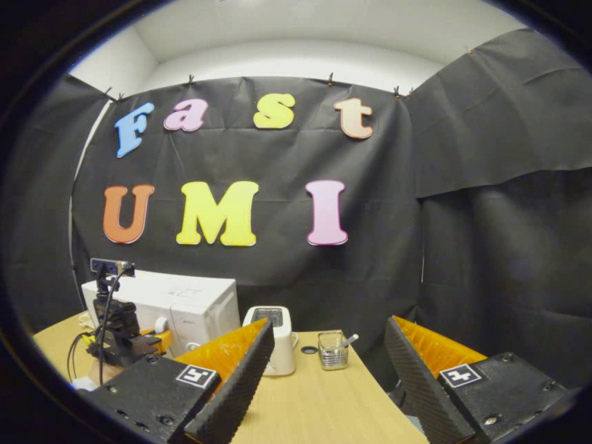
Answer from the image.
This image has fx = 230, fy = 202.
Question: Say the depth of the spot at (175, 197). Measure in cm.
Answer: 89.0

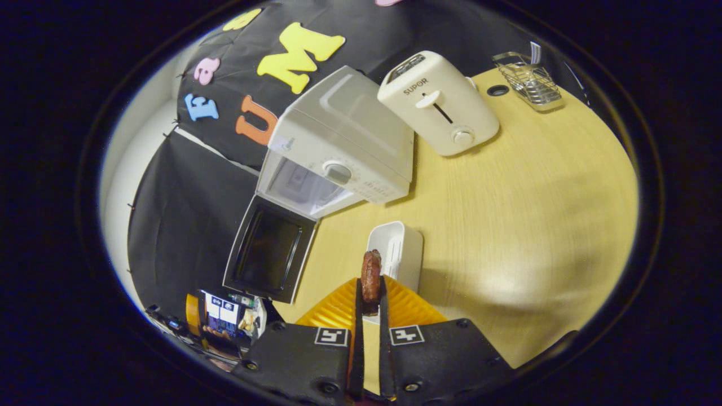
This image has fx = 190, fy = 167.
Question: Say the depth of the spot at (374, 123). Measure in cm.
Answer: 27.7

